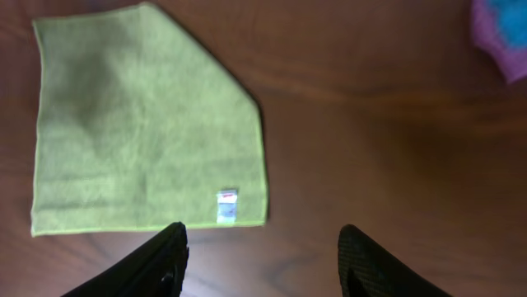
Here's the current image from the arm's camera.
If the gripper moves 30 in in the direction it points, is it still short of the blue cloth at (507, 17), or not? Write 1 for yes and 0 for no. 0
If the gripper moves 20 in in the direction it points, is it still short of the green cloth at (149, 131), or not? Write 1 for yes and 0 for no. 0
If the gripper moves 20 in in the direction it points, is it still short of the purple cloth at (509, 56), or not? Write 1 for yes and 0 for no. 0
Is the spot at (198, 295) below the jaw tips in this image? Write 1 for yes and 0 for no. 1.
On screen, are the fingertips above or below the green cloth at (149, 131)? In the picture, the fingertips are below the green cloth at (149, 131).
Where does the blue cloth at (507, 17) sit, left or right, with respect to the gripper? To center on the blue cloth at (507, 17), the arm must translate right.
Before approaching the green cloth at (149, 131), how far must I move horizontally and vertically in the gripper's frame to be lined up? The alignment correction needed for the green cloth at (149, 131) in the end effector's frame is 5.8 in to the left and 2.1 in down.
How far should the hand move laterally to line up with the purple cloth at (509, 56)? The lateral shift required before the jaws line up with the purple cloth at (509, 56) is 11.1 in to the right.
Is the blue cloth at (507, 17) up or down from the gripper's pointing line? In the tool frame, pointing straight at the blue cloth at (507, 17) requires the gripper to move up.
